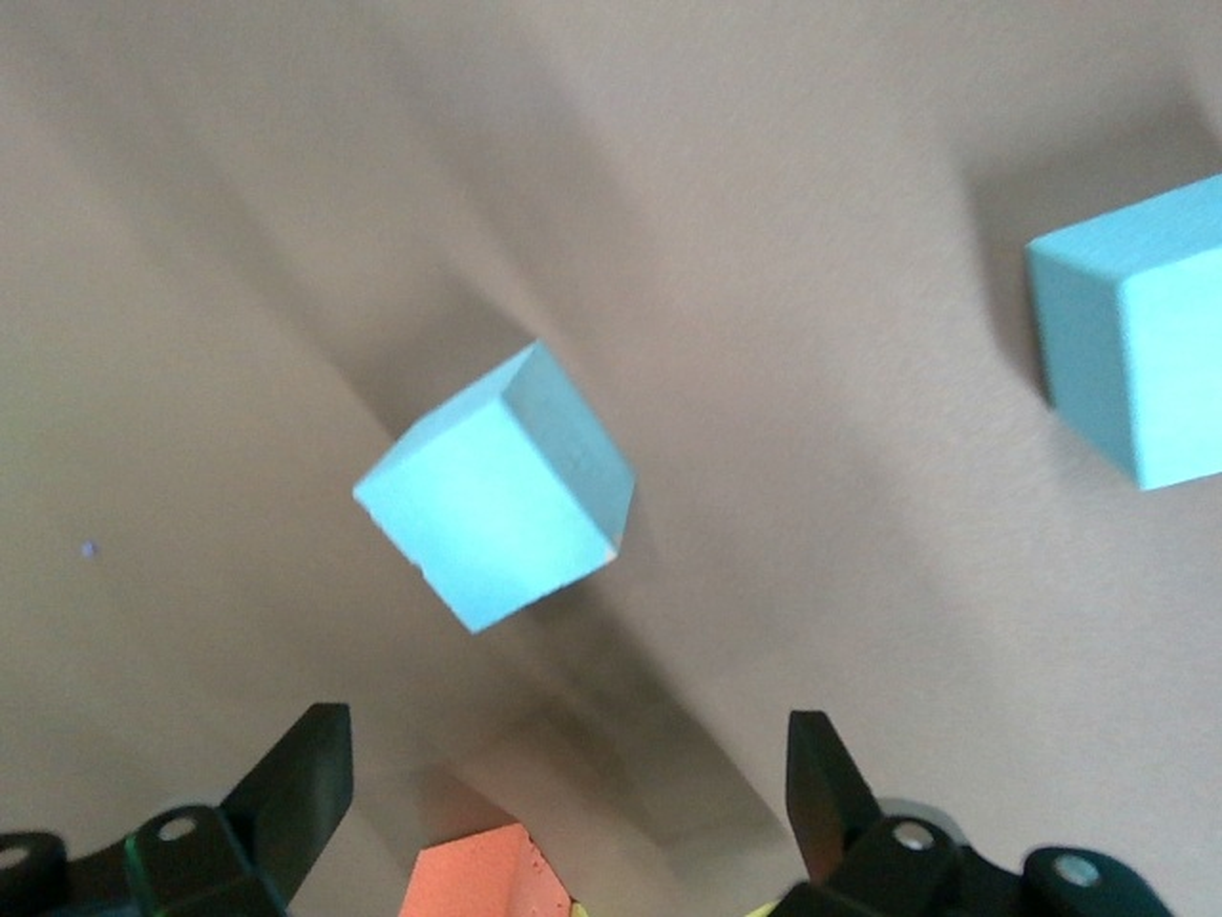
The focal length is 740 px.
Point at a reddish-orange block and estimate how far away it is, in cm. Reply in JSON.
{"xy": [493, 874], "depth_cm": 34.7}
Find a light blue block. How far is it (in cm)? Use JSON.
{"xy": [503, 495], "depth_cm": 21.9}
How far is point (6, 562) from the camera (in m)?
0.327
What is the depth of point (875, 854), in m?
0.101
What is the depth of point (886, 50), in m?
0.210
